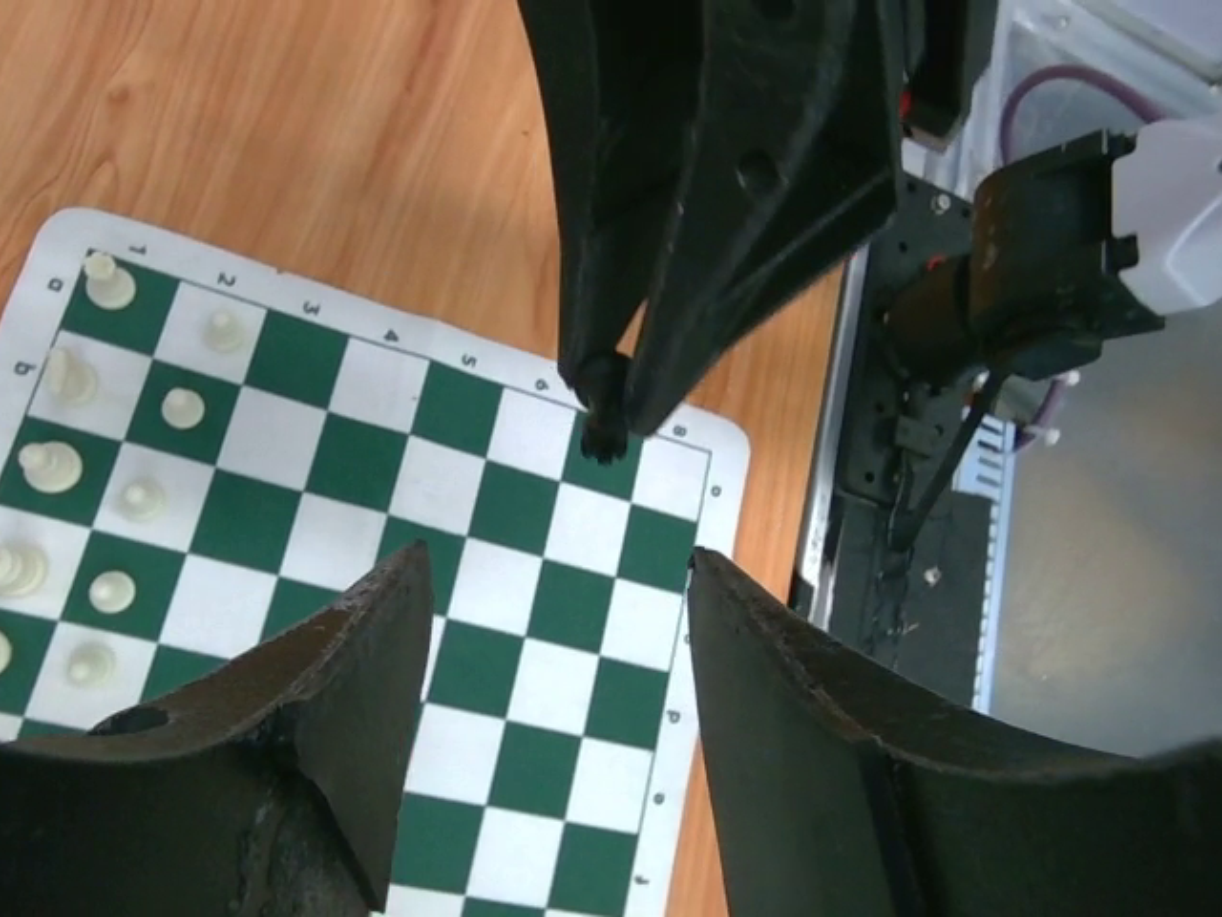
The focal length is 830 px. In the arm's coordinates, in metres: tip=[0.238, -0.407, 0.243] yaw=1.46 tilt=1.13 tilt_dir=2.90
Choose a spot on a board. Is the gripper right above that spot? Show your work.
Board: at (386, 434)
Where the gripper would land: (411, 612)
Gap right in the picture ~ -0.016 m
Gap up in the picture ~ 0.078 m
Picture right, in the arm's axes = (cos(yaw), sin(yaw)) = (cos(1.46), sin(1.46)) = (0.111, 0.994)
Picture up, in the arm's axes = (-sin(yaw), cos(yaw)) = (-0.994, 0.111)
Move = gap right * picture right + gap up * picture up = -0.016 * (0.111, 0.994) + 0.078 * (-0.994, 0.111) = (-0.079, -0.007) m
Goal = tip + move = (0.238, -0.407) + (-0.079, -0.007) = (0.159, -0.414) m
Length of the move = sqrt((-0.079)**2 + (-0.007)**2) = 0.079 m
Lined up (within 0.02 m)? 0.079 >= 0.02, so no
